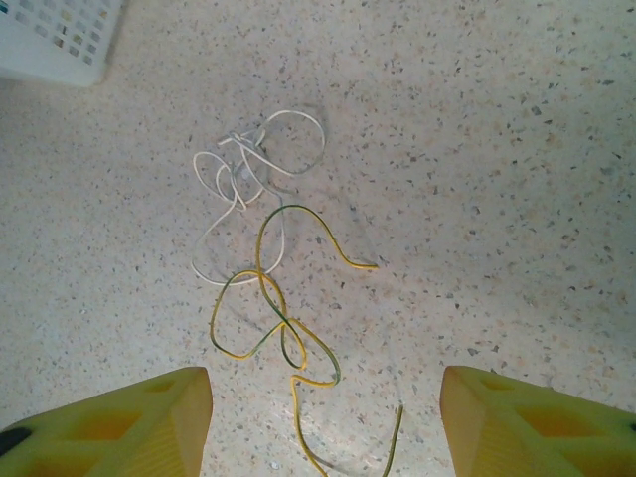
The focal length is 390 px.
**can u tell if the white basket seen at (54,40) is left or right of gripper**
left

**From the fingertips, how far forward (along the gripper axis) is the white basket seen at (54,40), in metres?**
around 0.266 metres

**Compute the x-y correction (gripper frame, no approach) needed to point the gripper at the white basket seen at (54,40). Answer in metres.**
left by 0.207 metres / up by 0.081 metres

